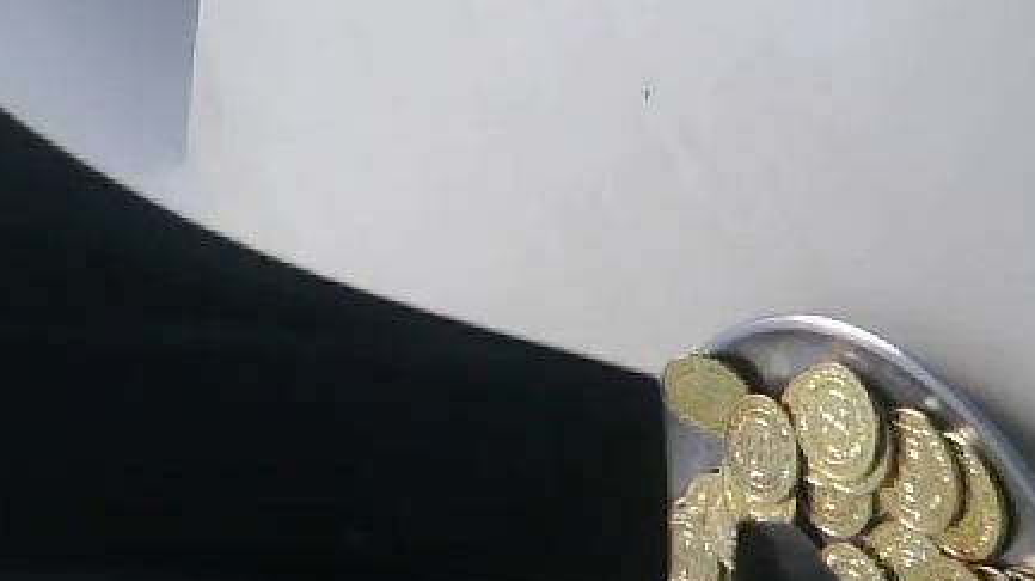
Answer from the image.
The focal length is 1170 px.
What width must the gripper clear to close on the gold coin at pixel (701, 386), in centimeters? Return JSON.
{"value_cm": 2.7}
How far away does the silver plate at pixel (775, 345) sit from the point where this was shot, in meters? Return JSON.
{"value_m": 0.367}
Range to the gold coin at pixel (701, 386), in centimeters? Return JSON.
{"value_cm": 39.4}
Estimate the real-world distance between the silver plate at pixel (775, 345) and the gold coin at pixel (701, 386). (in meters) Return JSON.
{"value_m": 0.038}
